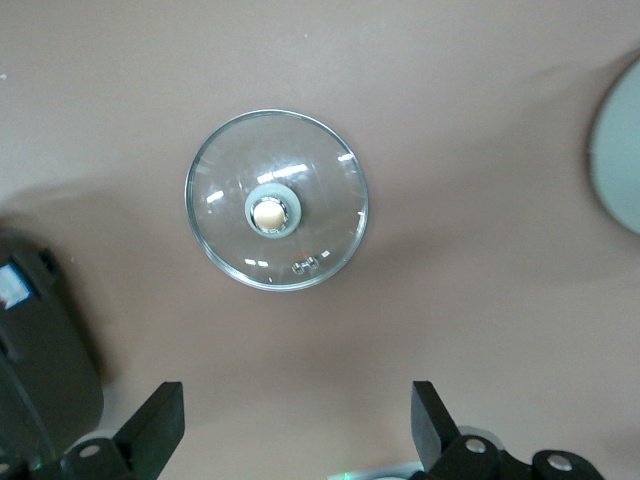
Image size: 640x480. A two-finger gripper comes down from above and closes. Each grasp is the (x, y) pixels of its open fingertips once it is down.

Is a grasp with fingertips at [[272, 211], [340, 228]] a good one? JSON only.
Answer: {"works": false, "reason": "finger_hits_object"}

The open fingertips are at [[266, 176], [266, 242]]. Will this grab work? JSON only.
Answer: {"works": true}

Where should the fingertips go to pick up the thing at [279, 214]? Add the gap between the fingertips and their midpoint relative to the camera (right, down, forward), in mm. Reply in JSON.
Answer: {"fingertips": [[258, 177], [293, 238]], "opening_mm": 87, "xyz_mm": [-59, -44, 486]}

